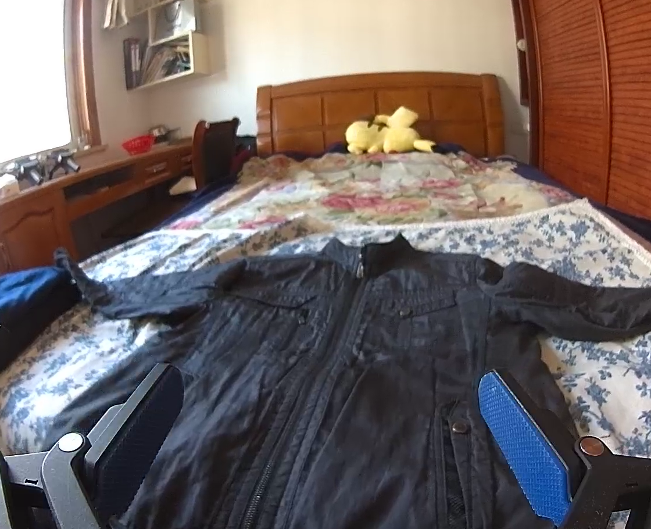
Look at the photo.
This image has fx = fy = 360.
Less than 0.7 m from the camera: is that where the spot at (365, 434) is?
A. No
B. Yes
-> B.
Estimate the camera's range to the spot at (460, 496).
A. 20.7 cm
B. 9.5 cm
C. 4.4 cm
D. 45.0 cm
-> A.
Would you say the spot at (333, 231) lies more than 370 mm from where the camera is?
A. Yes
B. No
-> A.
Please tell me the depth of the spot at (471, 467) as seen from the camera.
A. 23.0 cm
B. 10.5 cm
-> A.
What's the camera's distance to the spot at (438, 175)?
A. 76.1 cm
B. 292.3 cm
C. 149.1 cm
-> C.
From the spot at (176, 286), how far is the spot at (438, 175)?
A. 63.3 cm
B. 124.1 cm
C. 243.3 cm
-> B.
